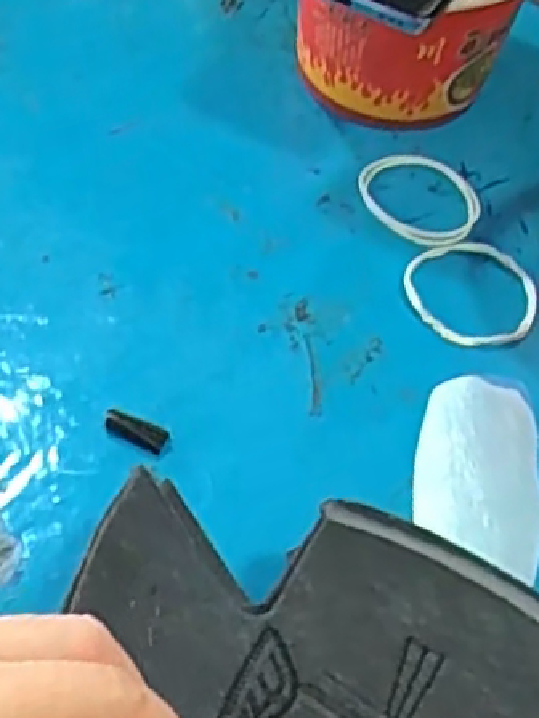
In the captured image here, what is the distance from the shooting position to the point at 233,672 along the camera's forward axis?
0.907 feet

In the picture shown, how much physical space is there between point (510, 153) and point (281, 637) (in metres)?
0.303

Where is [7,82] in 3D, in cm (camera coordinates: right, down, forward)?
(-13.4, -14.1, 49.8)

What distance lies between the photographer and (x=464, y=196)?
18.80 inches

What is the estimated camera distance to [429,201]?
1.554 ft

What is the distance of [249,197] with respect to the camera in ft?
1.517

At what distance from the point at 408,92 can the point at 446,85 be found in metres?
0.018

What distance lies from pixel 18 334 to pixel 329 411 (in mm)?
134

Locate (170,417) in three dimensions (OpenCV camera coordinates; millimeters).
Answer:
(-40, 24, 391)

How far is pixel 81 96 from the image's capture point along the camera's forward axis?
490 mm

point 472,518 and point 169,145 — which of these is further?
point 169,145

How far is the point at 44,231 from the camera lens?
0.437 metres

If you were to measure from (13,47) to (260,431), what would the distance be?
0.262 metres

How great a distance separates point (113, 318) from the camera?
16.45 inches

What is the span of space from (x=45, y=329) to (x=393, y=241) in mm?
164

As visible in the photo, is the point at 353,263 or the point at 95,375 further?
the point at 353,263

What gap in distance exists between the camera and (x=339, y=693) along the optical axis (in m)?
0.278

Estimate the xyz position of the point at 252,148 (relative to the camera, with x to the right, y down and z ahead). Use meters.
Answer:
(-0.009, -0.102, 0.481)

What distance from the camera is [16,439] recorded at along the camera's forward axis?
0.380 m

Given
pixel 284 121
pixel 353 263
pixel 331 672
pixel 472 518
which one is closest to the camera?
pixel 331 672

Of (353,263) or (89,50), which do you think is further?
(89,50)

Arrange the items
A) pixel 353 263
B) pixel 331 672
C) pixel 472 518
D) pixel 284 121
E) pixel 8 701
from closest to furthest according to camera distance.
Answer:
pixel 8 701 → pixel 331 672 → pixel 472 518 → pixel 353 263 → pixel 284 121

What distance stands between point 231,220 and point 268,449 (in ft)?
0.390
